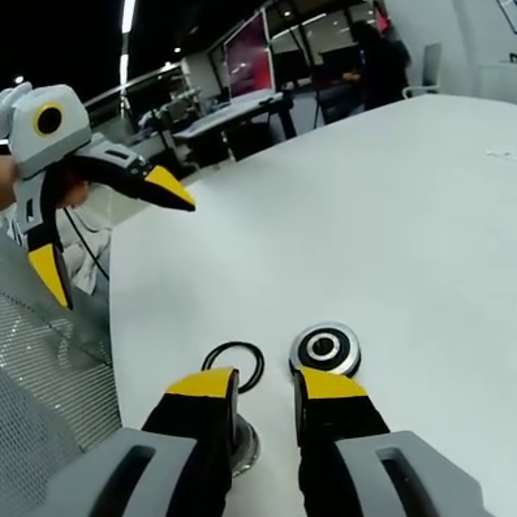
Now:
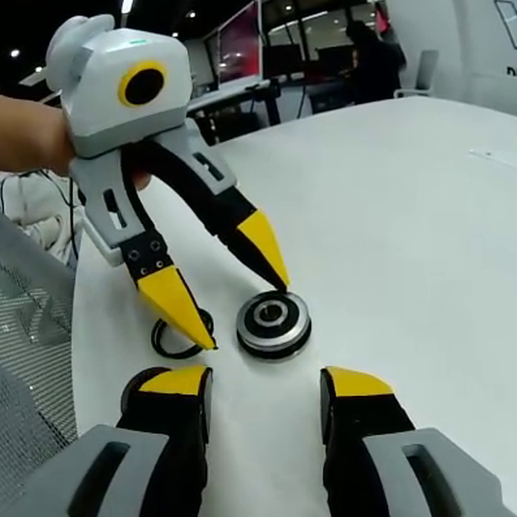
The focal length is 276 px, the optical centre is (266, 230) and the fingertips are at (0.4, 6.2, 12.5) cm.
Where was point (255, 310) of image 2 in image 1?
[308, 344]
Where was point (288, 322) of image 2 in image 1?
[341, 354]
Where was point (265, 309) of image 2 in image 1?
[316, 342]
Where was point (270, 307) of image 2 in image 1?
[321, 341]
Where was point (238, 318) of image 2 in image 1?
[291, 352]
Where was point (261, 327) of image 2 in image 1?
[314, 360]
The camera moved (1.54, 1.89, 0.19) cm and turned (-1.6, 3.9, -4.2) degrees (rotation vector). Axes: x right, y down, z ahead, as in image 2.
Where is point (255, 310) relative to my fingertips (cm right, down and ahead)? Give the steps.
Match in image 1: (308, 344)
Lens distortion: small
Without the rotation = (308, 344) rotated by (1.6, -3.9, 4.2) degrees = (281, 336)
Disparity in x = 281 - 255 = 26 px
Pixels from centre = 281 - 266 = 15 px
Depth = (focal length · move right - pixels from centre · move ahead) / disparity = (276 · 1.54 - 15 · 0.19) / 26 = (425.04 - 2.85) / 26 = 422.19 / 26 = 16.2 cm
Right of the camera = (x - centre x) · depth / focal length = (255 - 266) · 16.2 / 276 = -0.6 cm
Down from the camera = (y - centre y) · depth / focal length = (310 - 230) · 16.2 / 276 = 4.7 cm
Offset = (right, down, depth) - fingertips = (-0.6, 4.7, 16.2) - (0.4, 6.2, 12.5) = (-1.0, -1.5, 3.7) cm
Would closing now pinch that exact spot? no
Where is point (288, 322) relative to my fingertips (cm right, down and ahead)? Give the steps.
Match in image 1: (341, 354)
Lens distortion: too large to triangulate
Estimated depth ≈ 14.4 cm
Right of the camera ≈ 1.2 cm
Down from the camera ≈ 5.0 cm
Offset = (right, down, depth) - fingertips = (1.2, 5.0, 14.4) - (0.4, 6.2, 12.5) = (0.8, -1.2, 1.9) cm
Would closing now pinch that exact spot? no
